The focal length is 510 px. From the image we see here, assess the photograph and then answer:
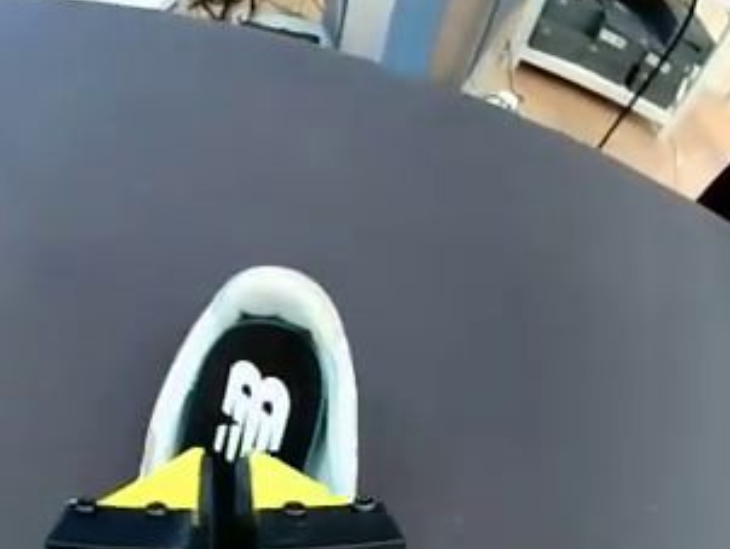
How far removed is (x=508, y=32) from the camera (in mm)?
785

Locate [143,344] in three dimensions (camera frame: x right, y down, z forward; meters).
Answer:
(-0.134, 0.044, 0.291)

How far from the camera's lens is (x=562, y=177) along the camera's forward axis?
1.470 ft

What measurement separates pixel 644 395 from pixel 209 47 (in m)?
0.49

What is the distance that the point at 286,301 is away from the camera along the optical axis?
0.21 m

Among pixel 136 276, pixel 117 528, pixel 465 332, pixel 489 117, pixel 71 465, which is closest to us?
pixel 117 528

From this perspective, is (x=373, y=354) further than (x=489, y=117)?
No

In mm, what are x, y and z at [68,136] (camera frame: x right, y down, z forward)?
(-236, -114, 354)

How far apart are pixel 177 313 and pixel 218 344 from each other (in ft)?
0.35

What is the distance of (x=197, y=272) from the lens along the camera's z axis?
0.32 meters

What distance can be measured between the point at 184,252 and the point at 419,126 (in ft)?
0.76

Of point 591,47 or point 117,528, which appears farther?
point 591,47

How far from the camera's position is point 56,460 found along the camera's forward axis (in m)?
0.24

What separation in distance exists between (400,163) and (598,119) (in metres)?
1.73

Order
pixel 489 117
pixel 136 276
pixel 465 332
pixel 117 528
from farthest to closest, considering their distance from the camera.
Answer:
pixel 489 117 > pixel 465 332 > pixel 136 276 > pixel 117 528

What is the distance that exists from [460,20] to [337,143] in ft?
1.44

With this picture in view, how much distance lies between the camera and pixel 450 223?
390mm

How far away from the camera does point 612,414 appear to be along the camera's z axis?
13.54 inches

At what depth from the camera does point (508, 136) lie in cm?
45.8

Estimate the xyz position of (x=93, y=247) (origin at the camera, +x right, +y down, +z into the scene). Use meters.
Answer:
(-0.184, -0.018, 0.313)

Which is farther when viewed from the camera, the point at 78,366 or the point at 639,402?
the point at 639,402

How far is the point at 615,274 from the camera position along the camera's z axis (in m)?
0.41

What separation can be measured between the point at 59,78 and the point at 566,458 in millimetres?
521
